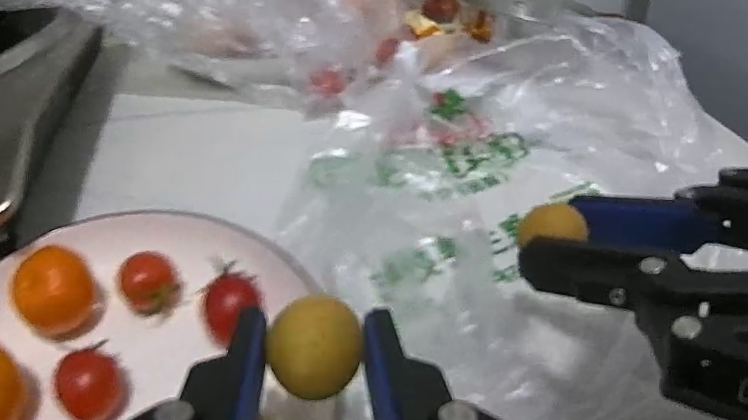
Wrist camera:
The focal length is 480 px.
Question: What's the depth of the fruit plate in this frame? Tell me briefly.
Answer: Approximately 19.1 centimeters.

Question: Looking at the small yellow fruit at 316,336, how wide is it? Tell me briefly.
Answer: About 2.5 centimeters.

Question: What's the camera depth reading for the tomato at 92,389? Tell me briefly.
Answer: 15.2 centimeters, roughly.

